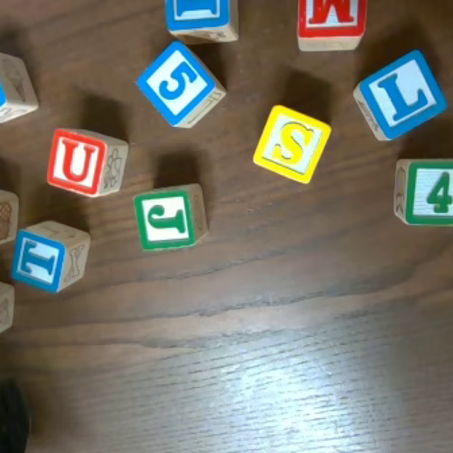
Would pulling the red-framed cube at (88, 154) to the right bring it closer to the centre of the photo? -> Yes
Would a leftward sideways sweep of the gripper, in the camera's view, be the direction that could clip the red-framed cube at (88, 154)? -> Yes
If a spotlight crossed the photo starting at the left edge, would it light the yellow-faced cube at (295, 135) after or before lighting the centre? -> After
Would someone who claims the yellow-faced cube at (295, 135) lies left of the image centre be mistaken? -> Yes
